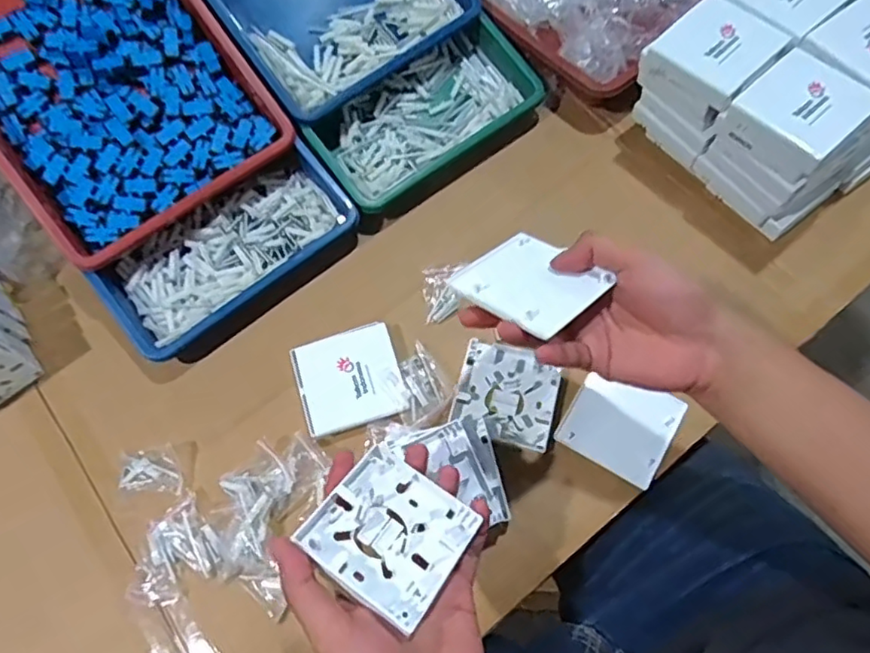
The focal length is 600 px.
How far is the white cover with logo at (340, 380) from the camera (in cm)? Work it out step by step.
Edges: (298, 394), (398, 364)
Real size ≈ 9.3 cm
Size in pixels = √((398 − 298)² + (394 − 364)²) = 104 px
Distance = focal length × real size / size in pixels = 600 × 9.3 / 104 = 53.7 cm
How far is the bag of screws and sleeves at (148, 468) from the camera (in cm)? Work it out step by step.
Edges: (119, 478), (185, 478)
Real size ≈ 5.9 cm
Size in pixels = 185 − 119 = 66 px
Distance = focal length × real size / size in pixels = 600 × 5.9 / 66 = 53.6 cm
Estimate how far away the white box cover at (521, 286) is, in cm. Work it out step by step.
Edges: (447, 282), (616, 278)
Real size ≈ 11.5 cm
Size in pixels = √((616 − 447)² + (282 − 278)²) = 169 px
Distance = focal length × real size / size in pixels = 600 × 11.5 / 169 = 40.8 cm
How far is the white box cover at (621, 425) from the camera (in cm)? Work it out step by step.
Edges: (575, 396), (668, 448)
Real size ≈ 9.2 cm
Size in pixels = √((668 − 575)² + (448 − 396)²) = 107 px
Distance = focal length × real size / size in pixels = 600 × 9.2 / 107 = 51.6 cm
